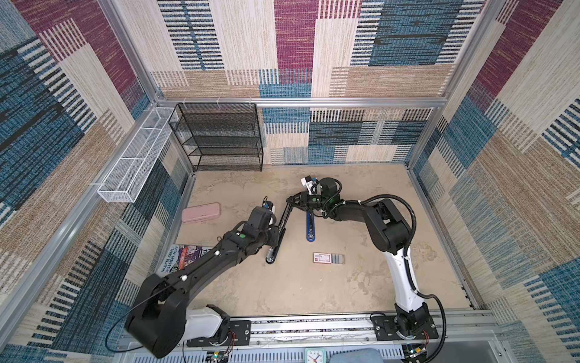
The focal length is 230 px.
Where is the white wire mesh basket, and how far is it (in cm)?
(129, 176), 73.2 cm
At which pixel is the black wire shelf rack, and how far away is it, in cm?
(217, 137), 113.5 cm
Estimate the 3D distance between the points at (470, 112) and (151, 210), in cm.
129.1
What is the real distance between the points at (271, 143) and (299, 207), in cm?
41.0
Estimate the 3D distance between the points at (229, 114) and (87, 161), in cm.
55.0
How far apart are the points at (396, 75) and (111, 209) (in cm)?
113.0
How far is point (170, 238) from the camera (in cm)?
101.2
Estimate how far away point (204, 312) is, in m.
0.592
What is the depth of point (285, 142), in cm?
117.0
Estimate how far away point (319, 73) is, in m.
0.899
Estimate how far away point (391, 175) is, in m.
1.218
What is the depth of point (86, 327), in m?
0.621
